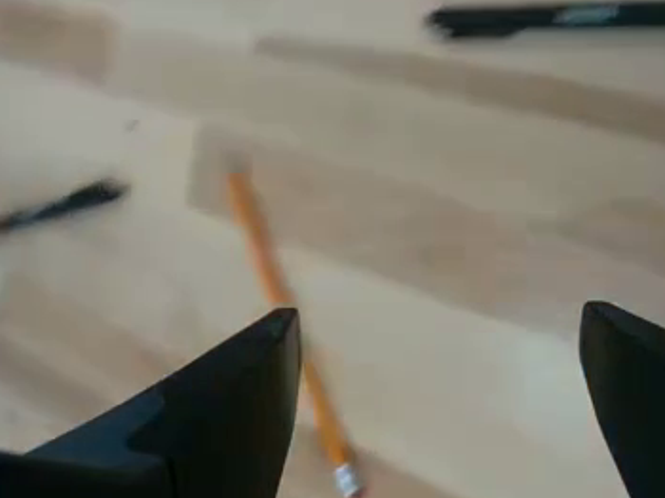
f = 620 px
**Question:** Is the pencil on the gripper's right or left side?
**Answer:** left

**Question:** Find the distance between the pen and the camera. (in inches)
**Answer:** about 9.5 in

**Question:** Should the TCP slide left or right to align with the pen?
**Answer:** right

